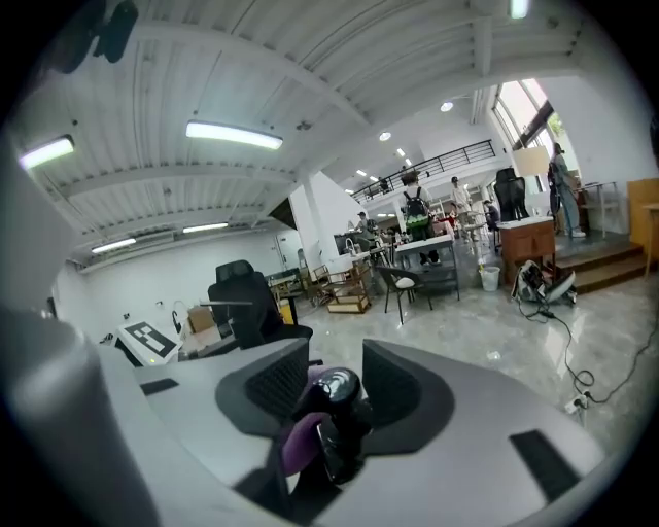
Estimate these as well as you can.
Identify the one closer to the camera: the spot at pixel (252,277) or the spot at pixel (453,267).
spot at pixel (252,277)
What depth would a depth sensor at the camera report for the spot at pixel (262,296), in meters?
1.38
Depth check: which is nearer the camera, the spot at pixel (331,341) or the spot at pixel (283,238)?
spot at pixel (331,341)
